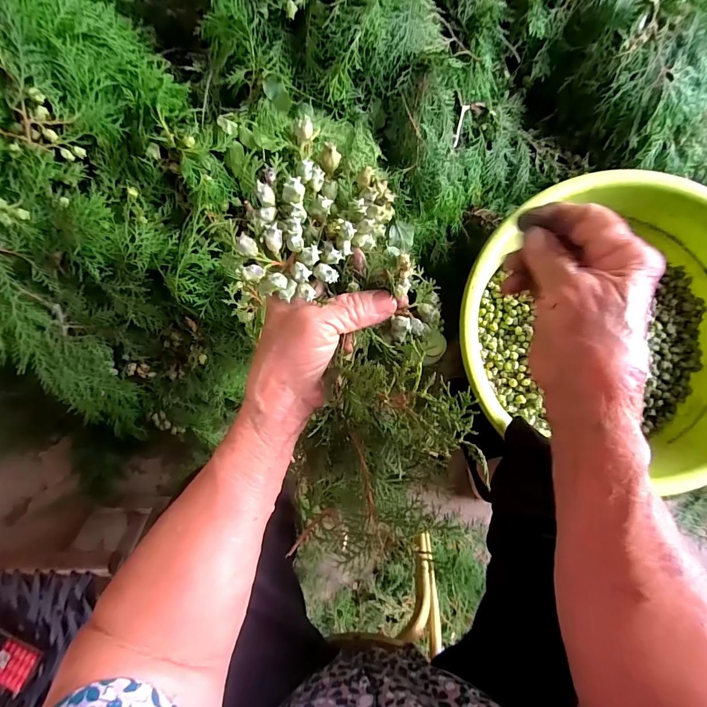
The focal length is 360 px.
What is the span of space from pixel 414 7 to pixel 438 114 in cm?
11.5

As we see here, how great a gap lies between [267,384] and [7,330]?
0.451 metres

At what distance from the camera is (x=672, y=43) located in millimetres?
513

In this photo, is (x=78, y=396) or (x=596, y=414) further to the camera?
(x=78, y=396)

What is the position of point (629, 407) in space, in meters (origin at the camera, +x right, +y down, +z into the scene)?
(0.138, 0.027, 0.178)

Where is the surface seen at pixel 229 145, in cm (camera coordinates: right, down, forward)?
(-15.1, -25.5, 43.5)

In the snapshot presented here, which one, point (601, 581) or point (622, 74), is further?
point (622, 74)

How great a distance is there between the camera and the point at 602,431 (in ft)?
0.595

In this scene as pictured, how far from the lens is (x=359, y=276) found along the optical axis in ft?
0.745

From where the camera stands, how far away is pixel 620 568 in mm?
187

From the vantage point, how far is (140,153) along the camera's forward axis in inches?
17.23

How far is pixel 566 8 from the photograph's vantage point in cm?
52.6

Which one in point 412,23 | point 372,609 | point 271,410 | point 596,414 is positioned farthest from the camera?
point 372,609

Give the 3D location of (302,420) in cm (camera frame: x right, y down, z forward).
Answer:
(-3.5, 4.6, 24.1)

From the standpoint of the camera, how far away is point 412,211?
0.470 m

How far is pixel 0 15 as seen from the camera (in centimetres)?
37.5

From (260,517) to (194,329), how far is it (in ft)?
1.152

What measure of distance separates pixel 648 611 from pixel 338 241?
0.833 feet

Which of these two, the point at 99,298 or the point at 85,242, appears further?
the point at 99,298

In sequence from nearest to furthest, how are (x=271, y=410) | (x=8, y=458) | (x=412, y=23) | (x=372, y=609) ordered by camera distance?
(x=271, y=410) < (x=412, y=23) < (x=372, y=609) < (x=8, y=458)

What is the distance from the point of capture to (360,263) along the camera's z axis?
0.223 meters

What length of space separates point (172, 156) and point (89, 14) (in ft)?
0.548

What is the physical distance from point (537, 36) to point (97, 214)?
65.9cm
